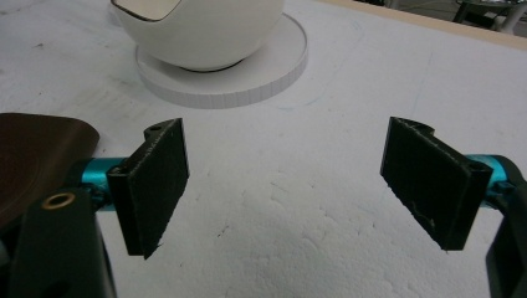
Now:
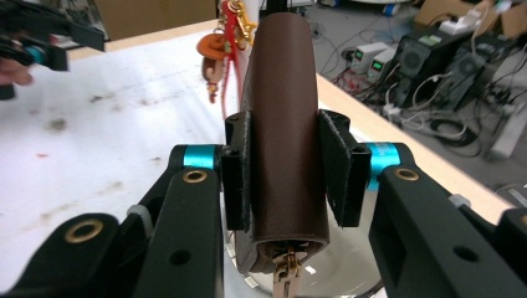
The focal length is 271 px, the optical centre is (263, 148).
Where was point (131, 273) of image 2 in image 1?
on the gripper
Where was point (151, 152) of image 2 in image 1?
[30, 42]
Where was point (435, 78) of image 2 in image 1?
out of view
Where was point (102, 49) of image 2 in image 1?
out of view
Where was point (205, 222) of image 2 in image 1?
on the gripper
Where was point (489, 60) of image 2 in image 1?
out of view
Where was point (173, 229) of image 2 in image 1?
on the gripper
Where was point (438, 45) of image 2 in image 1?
out of view
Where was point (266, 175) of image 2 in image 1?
moved
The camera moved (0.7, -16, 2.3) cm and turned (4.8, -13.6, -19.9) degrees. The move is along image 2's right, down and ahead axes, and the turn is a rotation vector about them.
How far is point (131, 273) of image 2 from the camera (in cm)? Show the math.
In image 1: it moves with the camera, so can't triangulate
Estimated depth ≈ 6.0 cm
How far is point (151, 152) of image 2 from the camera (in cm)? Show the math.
In image 1: (30, 42)
Lens distortion: small
With the camera's turn undone = (30, 42) rotated by (-4.8, 13.6, 19.9) degrees = (165, 29)
Disparity in y = 29 − 152 = -123 px
Pixels from centre = 29 − 148 = -119 px
Depth = (focal length × move down − pixels from centre × move ahead) / disparity = (271 × (-16) − (-119) × 2.3) / (-123) = (-4336 − (-273.7)) / (-123) = -4062.3 / (-123) = 33.0 cm
